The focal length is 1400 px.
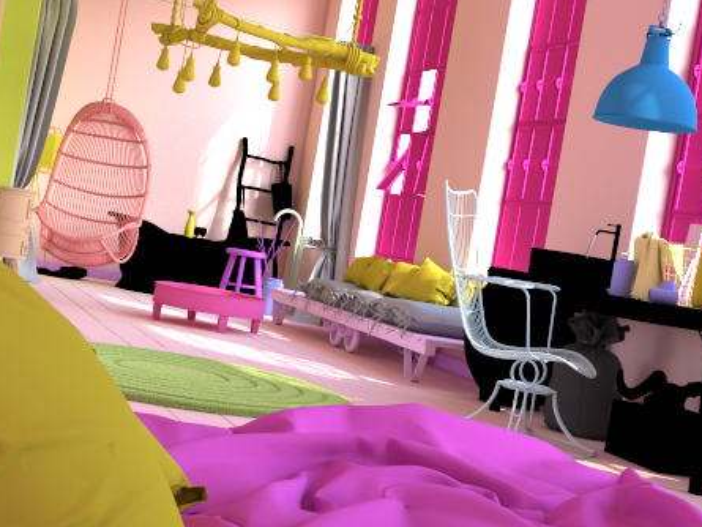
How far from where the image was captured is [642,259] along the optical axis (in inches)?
293

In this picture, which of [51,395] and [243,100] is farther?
[243,100]

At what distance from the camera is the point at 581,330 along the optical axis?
7882mm

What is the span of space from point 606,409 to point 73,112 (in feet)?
27.2

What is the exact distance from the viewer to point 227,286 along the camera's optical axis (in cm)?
1381

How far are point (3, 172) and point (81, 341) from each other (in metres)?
9.65

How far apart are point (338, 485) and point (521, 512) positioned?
1.18ft

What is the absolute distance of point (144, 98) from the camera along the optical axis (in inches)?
578

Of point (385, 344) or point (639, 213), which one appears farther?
point (385, 344)

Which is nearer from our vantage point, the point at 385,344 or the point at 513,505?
the point at 513,505

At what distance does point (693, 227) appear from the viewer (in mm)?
8265

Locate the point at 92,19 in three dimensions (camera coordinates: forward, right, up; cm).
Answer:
(1444, -270, 255)

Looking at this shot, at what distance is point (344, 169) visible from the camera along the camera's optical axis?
13.4 meters

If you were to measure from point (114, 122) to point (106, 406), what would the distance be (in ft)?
31.5

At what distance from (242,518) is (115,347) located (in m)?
5.50

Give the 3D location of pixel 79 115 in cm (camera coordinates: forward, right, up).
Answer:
(1096, -215, 117)

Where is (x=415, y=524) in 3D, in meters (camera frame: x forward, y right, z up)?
(2.52, 0.11, -0.47)

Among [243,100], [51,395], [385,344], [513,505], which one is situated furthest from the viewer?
[243,100]

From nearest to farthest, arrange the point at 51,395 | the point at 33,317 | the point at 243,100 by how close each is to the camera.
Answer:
the point at 51,395
the point at 33,317
the point at 243,100

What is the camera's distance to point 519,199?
34.5ft

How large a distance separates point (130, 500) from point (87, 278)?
12985 millimetres

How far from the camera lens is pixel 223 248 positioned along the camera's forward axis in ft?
44.9

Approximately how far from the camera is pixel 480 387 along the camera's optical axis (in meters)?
8.83
